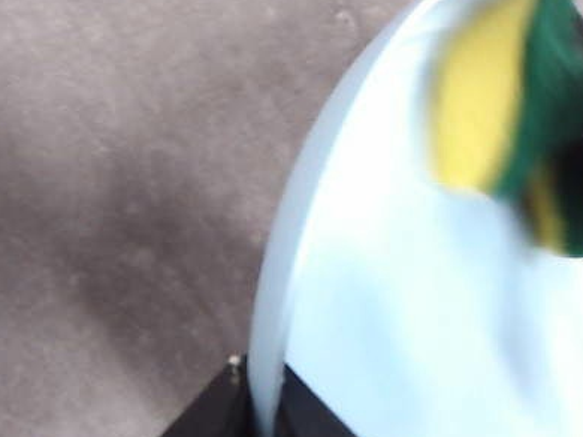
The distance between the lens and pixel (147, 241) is 29 cm.
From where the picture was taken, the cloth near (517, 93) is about 18 cm away.
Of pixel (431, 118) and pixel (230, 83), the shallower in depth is pixel (431, 118).
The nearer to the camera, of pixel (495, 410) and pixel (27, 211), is pixel (495, 410).
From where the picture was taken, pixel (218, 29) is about 34 cm away.
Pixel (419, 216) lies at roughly 17 cm from the camera.
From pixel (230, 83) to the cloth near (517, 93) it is 18 cm.
